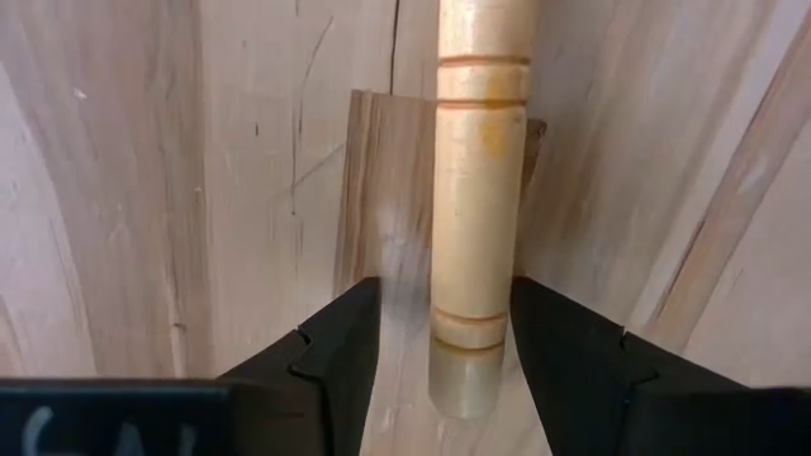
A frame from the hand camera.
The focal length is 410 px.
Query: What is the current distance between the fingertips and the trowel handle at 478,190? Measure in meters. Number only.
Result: 0.039
